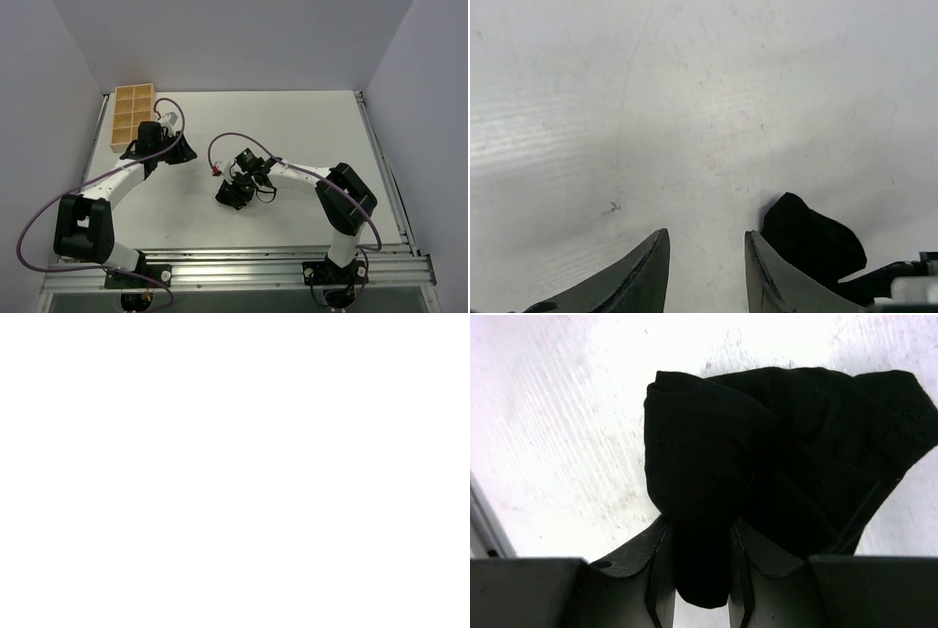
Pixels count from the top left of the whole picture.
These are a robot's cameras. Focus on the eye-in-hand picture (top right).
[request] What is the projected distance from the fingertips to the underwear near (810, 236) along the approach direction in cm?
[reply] The underwear near (810, 236) is 8.6 centimetres ahead.
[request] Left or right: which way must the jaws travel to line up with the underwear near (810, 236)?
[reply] From what I can see, right.
